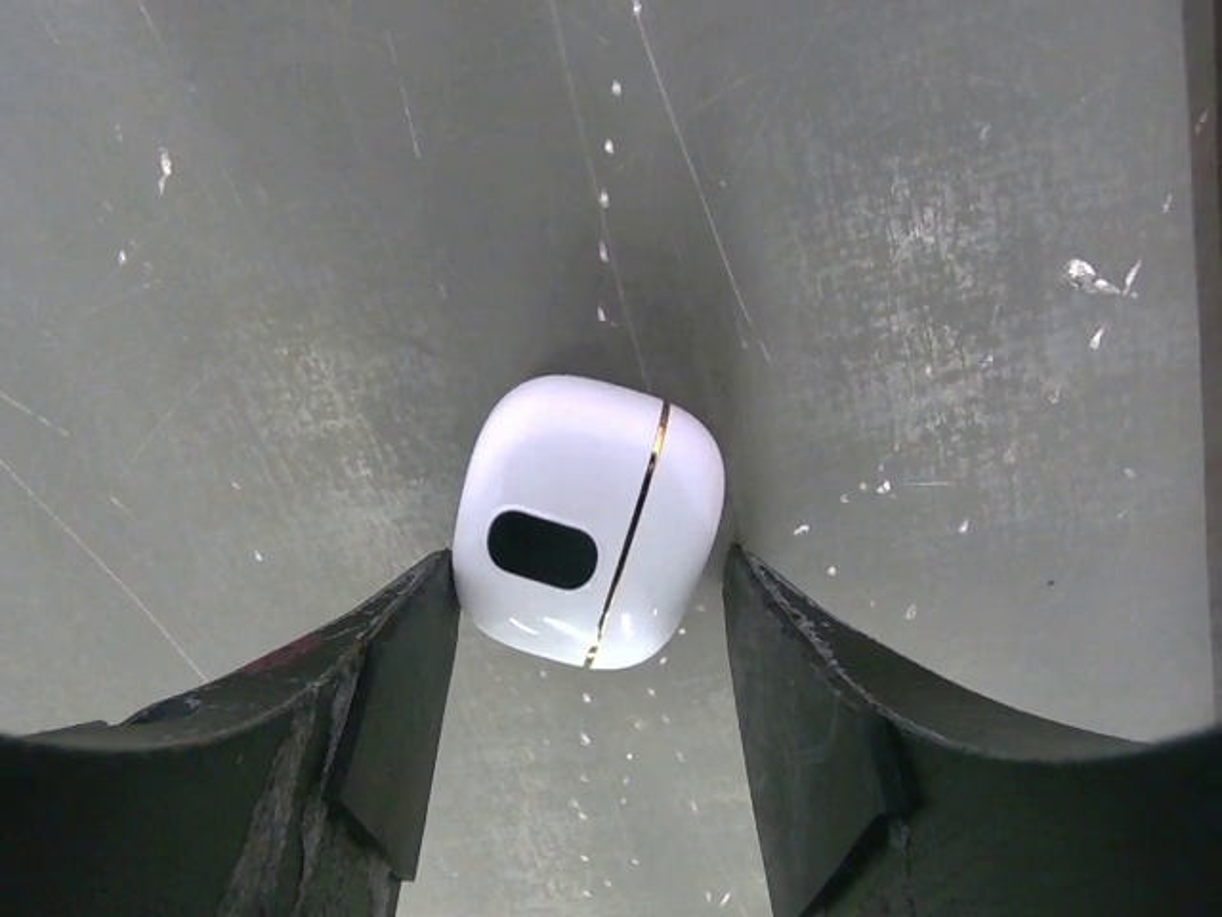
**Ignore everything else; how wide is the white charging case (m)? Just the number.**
0.044

